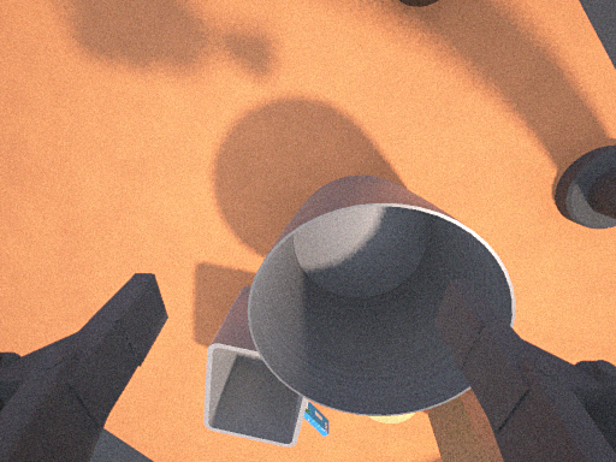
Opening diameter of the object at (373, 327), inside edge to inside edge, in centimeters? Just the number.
19.3
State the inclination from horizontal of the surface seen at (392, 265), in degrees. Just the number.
0
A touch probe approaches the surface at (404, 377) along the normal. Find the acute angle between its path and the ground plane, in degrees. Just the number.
3
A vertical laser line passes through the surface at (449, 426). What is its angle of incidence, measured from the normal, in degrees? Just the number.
90
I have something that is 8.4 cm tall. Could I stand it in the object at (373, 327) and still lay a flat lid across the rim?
yes
